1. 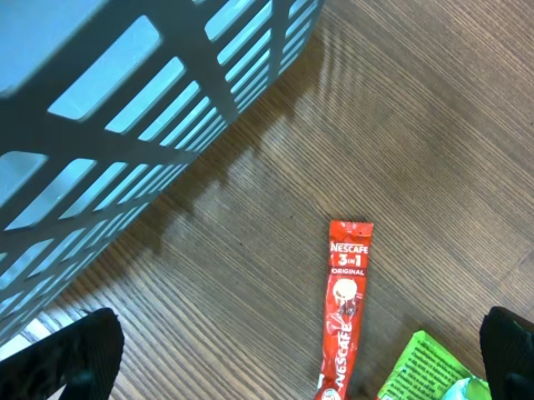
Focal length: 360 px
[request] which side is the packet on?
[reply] right
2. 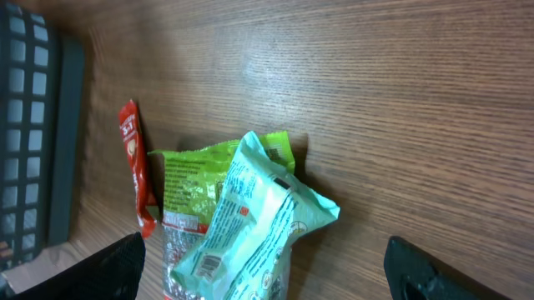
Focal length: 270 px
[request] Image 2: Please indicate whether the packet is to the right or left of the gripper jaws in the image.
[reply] left
